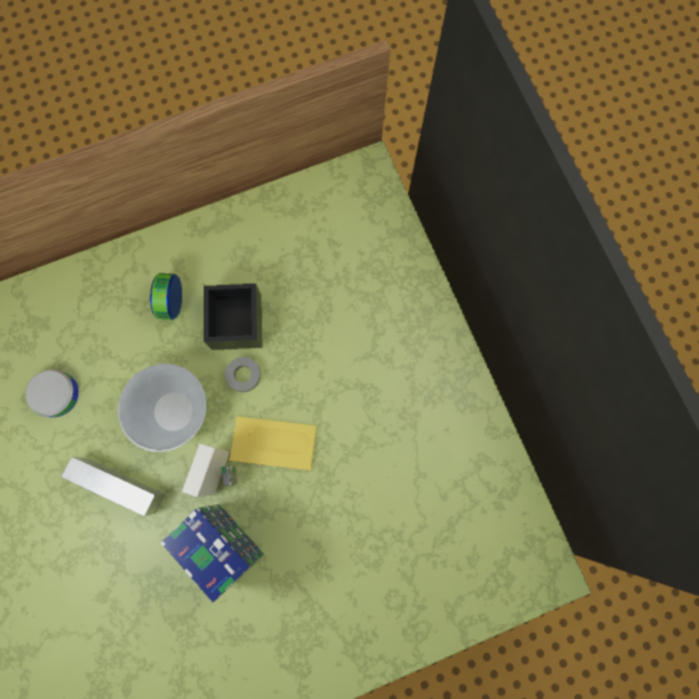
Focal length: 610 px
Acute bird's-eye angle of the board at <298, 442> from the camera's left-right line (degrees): 7
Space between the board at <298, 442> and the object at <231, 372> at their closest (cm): 4.6
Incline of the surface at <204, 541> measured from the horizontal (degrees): 0
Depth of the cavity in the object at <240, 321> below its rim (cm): 6.1
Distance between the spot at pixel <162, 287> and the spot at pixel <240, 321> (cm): 15.2
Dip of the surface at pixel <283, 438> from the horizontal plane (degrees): 0
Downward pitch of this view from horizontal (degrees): 78
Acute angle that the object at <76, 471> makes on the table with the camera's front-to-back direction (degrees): 66
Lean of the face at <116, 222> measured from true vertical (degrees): 0
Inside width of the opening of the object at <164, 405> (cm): 14.7
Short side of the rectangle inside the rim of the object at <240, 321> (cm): 7.6
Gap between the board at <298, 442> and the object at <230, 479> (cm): 0.9
